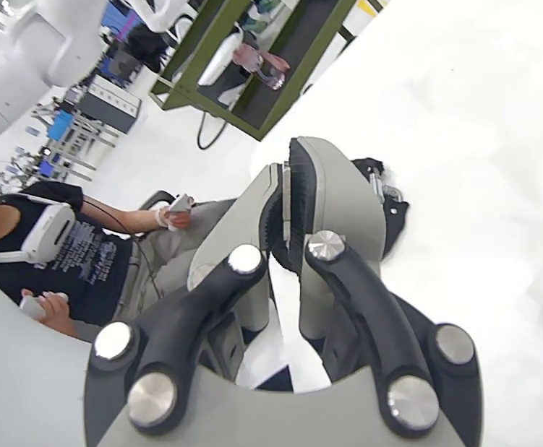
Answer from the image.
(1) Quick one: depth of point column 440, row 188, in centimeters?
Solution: approximately 40.3 centimeters
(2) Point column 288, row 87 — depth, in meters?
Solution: approximately 1.054 meters
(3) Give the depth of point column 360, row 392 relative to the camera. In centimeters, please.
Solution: approximately 6.5 centimeters
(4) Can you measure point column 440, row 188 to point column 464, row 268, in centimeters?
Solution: approximately 10.1 centimeters
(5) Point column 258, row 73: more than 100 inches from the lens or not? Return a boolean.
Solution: false
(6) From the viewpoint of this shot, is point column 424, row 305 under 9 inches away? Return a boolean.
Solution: false
